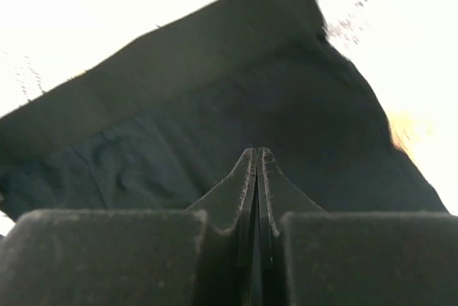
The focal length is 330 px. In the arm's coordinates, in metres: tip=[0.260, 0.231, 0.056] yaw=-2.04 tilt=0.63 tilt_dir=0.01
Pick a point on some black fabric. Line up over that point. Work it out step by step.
Black fabric: at (242, 75)
Going straight down, the gripper lands at: (281, 126)
Offset right in the picture ≈ -0.023 m
Offset up in the picture ≈ 0.027 m
Picture right, in the arm's axes = (cos(yaw), sin(yaw)) = (cos(-2.04), sin(-2.04)) = (-0.452, -0.892)
Picture up, in the arm's axes = (-sin(yaw), cos(yaw)) = (0.892, -0.452)
Move = offset right × picture right + offset up × picture up = -0.023 × (-0.452, -0.892) + 0.027 × (0.892, -0.452) = (0.034, 0.008) m
Target = tip + move = (0.260, 0.231) + (0.034, 0.008) = (0.294, 0.239) m
Length of the move = √(0.034² + 0.008²) = 0.035 m
Lined up already (within 0.02 m)? 0.035 ≥ 0.02, so no
